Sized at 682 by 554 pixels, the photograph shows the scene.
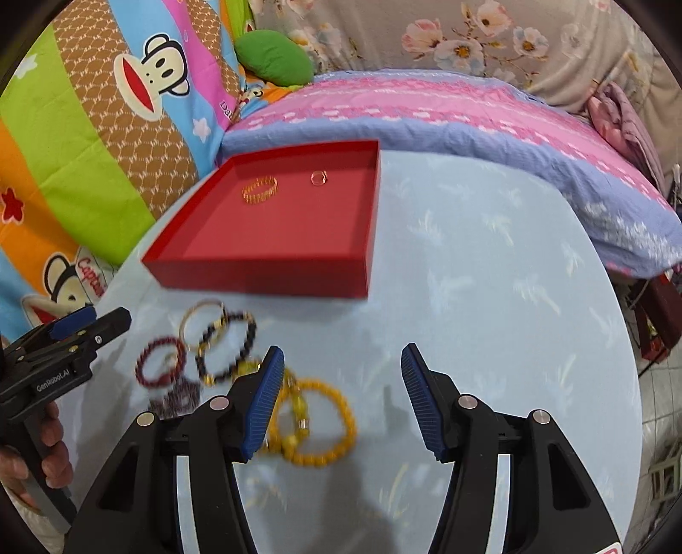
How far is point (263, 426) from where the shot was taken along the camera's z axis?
8.0 centimetres

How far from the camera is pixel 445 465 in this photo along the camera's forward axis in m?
0.132

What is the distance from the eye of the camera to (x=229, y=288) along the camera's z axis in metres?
0.238

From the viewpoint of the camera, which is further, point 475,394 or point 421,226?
point 421,226

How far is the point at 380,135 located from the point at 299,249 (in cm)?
30.8

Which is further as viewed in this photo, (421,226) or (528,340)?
(421,226)

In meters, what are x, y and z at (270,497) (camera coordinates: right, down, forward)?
(-0.048, 0.142, 0.130)

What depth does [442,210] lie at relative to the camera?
284 mm

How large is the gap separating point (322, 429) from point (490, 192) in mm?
340

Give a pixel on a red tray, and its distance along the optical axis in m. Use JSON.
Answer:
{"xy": [256, 281], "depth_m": 0.220}

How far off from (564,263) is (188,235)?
0.457 metres

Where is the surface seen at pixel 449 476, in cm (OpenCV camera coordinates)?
(6.8, 12.1, 12.7)

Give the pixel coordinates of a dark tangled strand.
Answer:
[179, 401]

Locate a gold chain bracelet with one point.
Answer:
(260, 191)

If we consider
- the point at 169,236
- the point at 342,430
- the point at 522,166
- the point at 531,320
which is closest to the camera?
the point at 342,430

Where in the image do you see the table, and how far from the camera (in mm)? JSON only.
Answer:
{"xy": [490, 277], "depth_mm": 218}

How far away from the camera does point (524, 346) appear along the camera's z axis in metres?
0.171

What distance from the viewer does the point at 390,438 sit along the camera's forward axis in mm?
151

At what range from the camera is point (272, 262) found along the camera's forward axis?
194 mm

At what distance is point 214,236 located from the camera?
0.310 metres

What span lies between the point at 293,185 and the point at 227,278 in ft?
0.651

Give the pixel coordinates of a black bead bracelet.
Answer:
[249,337]

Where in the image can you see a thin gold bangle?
(192, 315)
